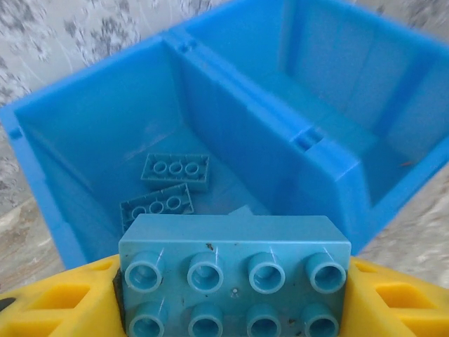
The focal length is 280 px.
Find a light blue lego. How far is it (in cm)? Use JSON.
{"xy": [172, 200], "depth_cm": 25.3}
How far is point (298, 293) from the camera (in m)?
0.08
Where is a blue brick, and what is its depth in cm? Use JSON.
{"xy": [205, 275], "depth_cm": 7.5}
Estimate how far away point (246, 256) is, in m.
0.07
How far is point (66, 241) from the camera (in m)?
0.14
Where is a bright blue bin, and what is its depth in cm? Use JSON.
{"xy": [313, 101], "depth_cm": 33.7}
